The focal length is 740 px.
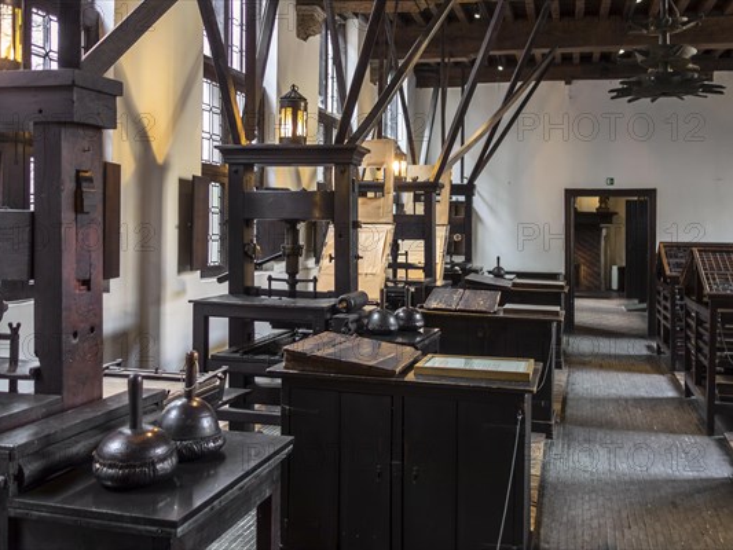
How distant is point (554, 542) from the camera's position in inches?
131

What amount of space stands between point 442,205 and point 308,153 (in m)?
4.82

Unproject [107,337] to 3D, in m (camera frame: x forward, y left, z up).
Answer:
(4.82, 1.68, -0.41)

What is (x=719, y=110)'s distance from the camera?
1130 centimetres

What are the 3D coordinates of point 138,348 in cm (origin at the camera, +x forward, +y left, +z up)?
(515, 159, -51)

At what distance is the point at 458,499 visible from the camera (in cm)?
279

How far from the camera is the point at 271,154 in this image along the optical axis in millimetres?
4786

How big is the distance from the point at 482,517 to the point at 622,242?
16.6 m

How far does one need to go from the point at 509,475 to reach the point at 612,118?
393 inches

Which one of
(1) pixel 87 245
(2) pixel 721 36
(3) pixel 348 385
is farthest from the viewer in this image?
(2) pixel 721 36

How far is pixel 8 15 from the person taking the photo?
1943 mm

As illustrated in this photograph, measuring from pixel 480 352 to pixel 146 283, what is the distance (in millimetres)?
2416

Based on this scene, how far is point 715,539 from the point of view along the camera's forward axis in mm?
3355

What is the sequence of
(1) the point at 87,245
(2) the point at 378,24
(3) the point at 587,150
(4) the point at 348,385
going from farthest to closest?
(3) the point at 587,150 → (2) the point at 378,24 → (4) the point at 348,385 → (1) the point at 87,245

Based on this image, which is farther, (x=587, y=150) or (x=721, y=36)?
(x=587, y=150)

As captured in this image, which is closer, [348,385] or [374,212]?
[348,385]

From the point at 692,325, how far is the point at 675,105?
22.5 feet

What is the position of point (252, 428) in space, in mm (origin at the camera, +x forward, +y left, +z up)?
(4224, 653, -878)

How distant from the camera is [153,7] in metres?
3.44

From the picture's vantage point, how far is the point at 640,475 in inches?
168

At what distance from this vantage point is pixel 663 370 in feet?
25.0

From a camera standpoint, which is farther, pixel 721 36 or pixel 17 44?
pixel 721 36

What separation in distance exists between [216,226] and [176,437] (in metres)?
5.03
